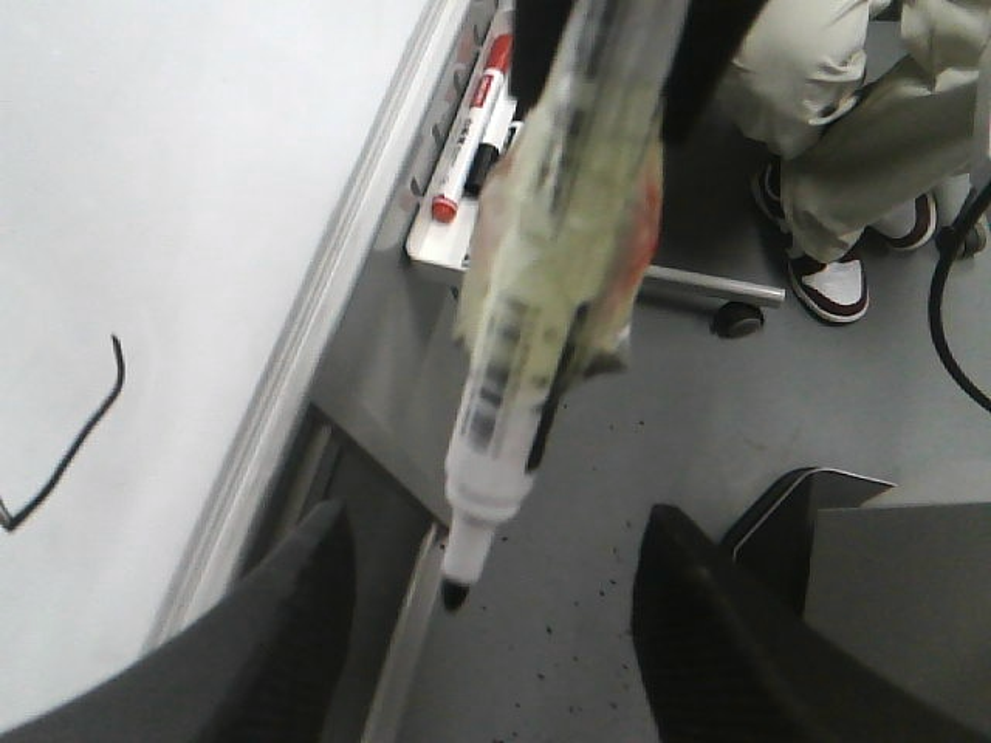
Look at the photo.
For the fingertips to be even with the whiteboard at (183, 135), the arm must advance 16.6 cm.
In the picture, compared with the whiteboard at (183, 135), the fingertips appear lower.
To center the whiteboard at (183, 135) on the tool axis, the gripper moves 10.1 cm to the left and 4.6 cm up.
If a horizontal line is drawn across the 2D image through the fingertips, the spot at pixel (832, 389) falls above it.
